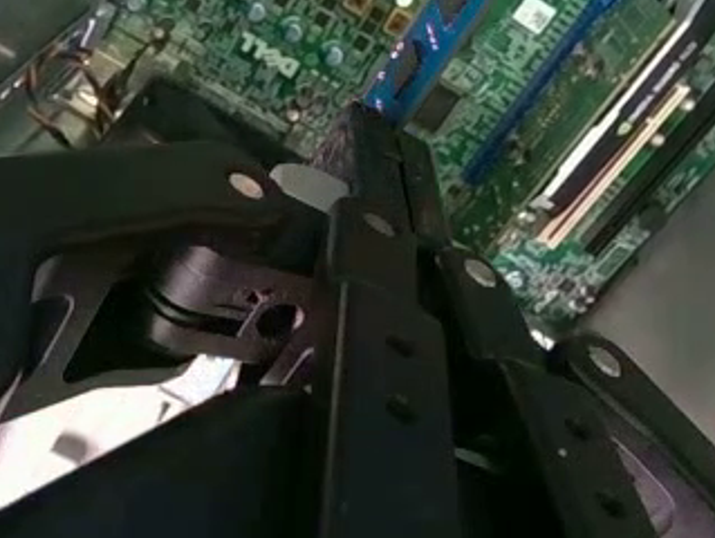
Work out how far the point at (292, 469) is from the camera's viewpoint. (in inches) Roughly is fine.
3 inches
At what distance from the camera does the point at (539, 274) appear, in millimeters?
407 millimeters
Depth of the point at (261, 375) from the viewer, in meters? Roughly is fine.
0.11 meters
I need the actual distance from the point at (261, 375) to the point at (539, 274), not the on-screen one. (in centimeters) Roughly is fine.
31 centimeters
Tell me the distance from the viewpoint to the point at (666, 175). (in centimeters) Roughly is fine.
37 centimeters
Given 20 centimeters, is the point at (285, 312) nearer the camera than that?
Yes
